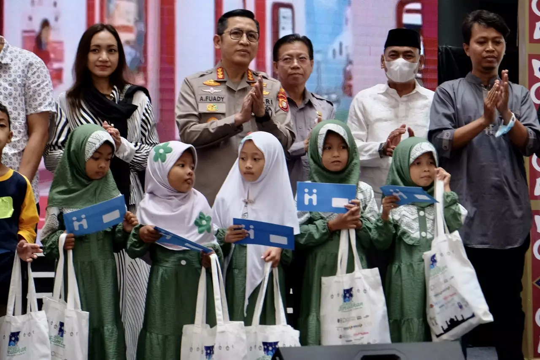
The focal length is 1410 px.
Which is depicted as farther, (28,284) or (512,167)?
(512,167)

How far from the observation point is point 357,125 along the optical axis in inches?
347

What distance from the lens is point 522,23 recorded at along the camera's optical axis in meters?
10.00

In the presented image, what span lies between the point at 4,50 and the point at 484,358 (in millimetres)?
4171

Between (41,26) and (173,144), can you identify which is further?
(41,26)

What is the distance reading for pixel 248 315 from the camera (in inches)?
273

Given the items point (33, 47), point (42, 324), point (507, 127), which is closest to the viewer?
point (42, 324)

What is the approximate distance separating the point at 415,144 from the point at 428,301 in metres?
0.96

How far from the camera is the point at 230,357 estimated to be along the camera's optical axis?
6.25 metres

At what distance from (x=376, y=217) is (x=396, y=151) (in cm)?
53

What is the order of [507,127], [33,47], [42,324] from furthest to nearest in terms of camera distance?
[33,47] → [507,127] → [42,324]

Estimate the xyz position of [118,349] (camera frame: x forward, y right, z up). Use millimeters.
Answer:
(6793, -732, -817)

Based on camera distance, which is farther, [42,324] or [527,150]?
[527,150]

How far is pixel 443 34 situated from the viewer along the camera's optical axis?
1140cm

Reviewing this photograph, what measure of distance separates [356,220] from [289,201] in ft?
1.19

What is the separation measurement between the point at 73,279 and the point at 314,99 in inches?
129

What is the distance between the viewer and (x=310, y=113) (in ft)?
30.4

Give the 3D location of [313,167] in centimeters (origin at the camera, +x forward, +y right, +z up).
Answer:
(760, 24, 7)

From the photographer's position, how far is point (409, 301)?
7.18 meters

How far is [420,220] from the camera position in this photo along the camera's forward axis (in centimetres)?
738

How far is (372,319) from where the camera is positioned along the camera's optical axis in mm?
6777

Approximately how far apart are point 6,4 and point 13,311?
401 cm

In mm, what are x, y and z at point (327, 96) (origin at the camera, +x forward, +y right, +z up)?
(10812, 443, 639)
